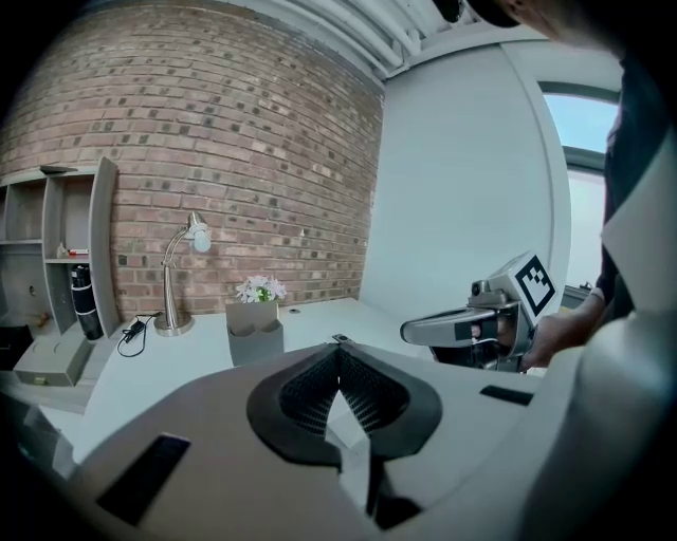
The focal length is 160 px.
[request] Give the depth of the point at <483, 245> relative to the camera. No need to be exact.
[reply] 67 cm
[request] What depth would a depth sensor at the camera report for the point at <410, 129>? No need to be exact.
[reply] 88 cm
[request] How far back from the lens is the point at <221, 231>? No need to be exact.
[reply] 57 cm
